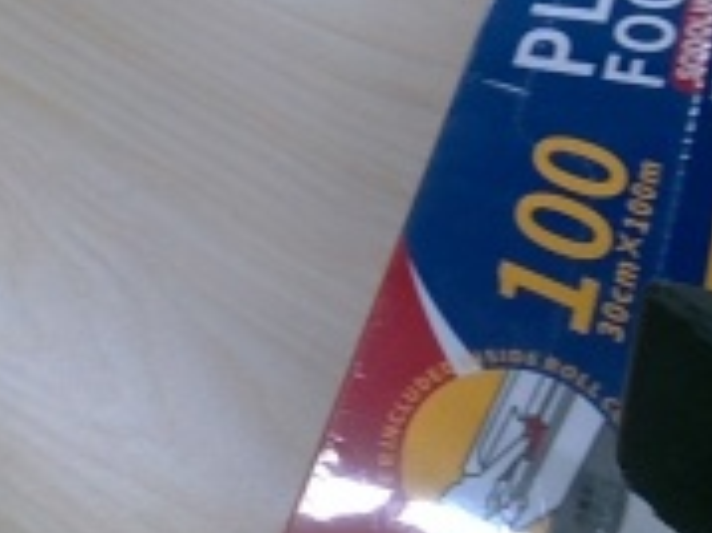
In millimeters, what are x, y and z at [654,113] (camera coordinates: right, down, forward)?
(56, -29, 179)

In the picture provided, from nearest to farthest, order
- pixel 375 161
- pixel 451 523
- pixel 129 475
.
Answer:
pixel 451 523 → pixel 129 475 → pixel 375 161

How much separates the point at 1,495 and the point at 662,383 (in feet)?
0.43

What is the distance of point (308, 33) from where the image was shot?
0.24 meters

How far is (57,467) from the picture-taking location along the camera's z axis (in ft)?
0.56

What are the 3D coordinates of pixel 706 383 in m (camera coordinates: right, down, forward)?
(0.033, 0.011, 0.090)

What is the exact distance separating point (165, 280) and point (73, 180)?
39 millimetres

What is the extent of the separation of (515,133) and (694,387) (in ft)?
0.31

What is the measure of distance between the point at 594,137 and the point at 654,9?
3.6cm

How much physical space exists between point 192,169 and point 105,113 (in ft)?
0.10

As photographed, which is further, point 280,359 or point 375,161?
point 375,161

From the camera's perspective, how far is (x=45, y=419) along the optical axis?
178 mm

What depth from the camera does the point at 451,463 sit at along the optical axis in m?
0.14

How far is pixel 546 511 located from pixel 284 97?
0.13 metres

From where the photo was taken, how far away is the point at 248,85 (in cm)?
22.9

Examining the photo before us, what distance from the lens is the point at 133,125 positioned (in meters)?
0.22

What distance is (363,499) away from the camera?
0.464 ft

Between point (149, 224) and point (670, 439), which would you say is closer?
point (670, 439)

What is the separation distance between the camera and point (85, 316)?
19.1 cm

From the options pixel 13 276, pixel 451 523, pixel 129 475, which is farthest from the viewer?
pixel 13 276

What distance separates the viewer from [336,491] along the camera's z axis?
0.14 meters

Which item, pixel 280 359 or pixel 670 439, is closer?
pixel 670 439

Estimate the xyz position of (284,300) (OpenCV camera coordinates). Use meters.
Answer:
(-0.017, 0.008, 0.196)
